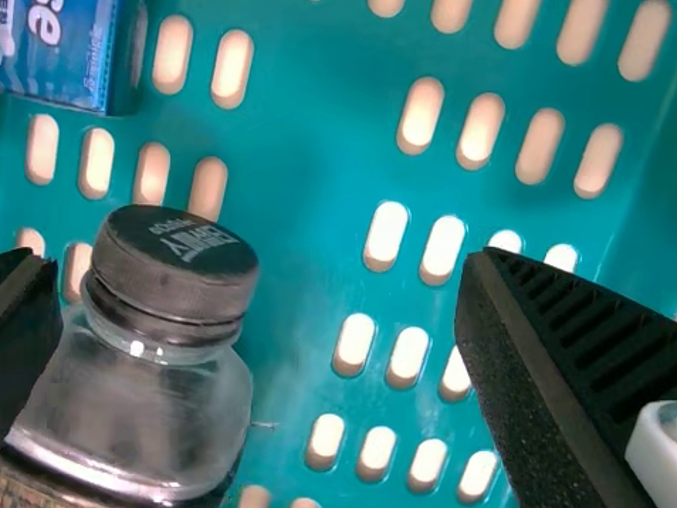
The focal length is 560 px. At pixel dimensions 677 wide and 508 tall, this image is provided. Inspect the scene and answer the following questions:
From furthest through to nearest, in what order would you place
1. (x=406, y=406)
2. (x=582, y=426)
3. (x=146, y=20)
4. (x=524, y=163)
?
1. (x=406, y=406)
2. (x=524, y=163)
3. (x=146, y=20)
4. (x=582, y=426)

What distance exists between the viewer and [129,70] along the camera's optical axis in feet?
0.465

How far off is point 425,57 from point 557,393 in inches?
4.20

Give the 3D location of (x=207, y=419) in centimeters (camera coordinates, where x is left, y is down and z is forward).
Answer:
(3.0, 3.8, 12.8)

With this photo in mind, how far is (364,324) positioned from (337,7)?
0.096 meters

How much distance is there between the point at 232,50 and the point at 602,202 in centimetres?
11.8

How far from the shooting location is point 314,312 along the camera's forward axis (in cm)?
17.8

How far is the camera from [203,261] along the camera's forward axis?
0.415 ft

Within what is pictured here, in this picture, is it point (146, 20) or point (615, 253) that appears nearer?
point (146, 20)

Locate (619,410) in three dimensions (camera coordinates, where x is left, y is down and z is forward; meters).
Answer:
(-0.037, 0.021, 0.077)

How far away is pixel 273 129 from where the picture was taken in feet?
0.527

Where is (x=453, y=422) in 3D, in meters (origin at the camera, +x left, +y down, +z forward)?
(-0.038, 0.056, 0.191)

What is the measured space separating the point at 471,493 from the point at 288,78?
152mm

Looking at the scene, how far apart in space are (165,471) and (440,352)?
9.7 cm

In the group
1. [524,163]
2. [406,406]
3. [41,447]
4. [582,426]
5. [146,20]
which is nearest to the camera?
[582,426]

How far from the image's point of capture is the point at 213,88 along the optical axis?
0.514ft

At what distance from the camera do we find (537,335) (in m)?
0.091

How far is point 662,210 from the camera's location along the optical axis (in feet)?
0.514

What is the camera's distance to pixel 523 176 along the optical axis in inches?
6.56

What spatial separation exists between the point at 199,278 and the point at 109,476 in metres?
0.044

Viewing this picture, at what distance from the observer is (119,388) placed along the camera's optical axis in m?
0.122

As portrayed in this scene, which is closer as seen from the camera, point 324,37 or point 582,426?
point 582,426

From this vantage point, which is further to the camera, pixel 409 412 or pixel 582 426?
pixel 409 412
